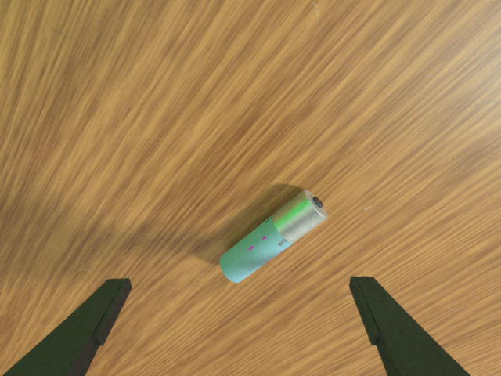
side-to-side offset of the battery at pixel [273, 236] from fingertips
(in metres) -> Estimate: 0.013 metres right.
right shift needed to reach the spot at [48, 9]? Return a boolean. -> false
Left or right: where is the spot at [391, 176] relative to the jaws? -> Right!
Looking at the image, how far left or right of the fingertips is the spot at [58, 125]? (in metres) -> 0.068 metres left, more or less.
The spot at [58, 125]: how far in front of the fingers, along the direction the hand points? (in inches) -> About 1.0 inches, forward only.
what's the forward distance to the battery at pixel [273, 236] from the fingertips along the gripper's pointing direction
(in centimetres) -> The battery at pixel [273, 236] is 1.1 centimetres ahead.
